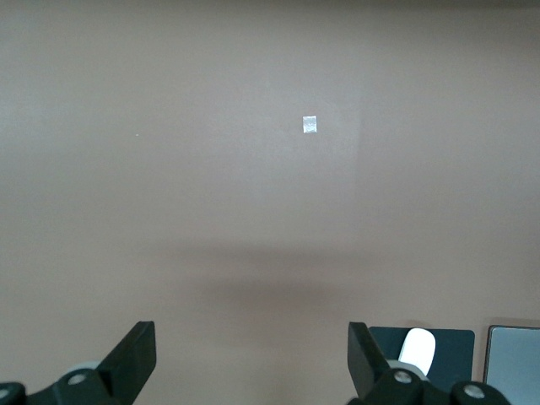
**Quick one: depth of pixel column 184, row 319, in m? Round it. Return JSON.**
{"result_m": 0.65}

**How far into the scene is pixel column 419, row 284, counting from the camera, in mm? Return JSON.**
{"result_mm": 621}

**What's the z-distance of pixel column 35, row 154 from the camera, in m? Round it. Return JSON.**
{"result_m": 0.62}

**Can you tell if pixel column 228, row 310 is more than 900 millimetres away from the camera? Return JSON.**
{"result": false}

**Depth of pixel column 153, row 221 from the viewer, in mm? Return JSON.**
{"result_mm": 627}

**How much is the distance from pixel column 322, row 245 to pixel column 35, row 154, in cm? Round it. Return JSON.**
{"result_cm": 58}

